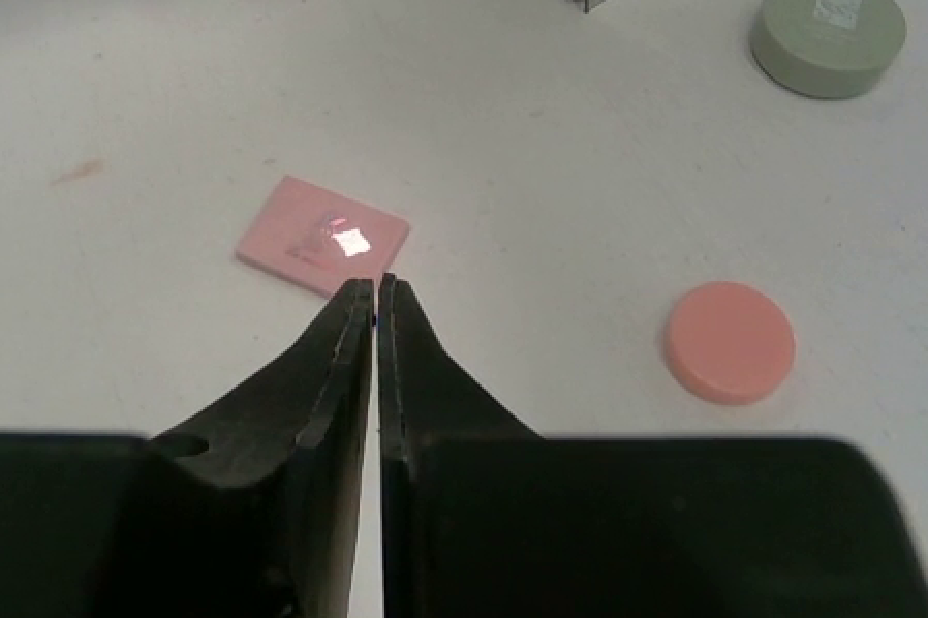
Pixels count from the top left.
Input: How far does the camera sit from the grey round jar?
Output: 43.7 cm or so.
Input: How far does the camera sit from the pink disc?
Output: 36.2 cm or so.
Input: The pink disc width?
Output: roughly 5.6 cm
Input: Estimate, in the real 3D scene, the distance from the pink disc at (730, 342) to the grey round jar at (827, 36).
Output: Close to 19.0 cm.
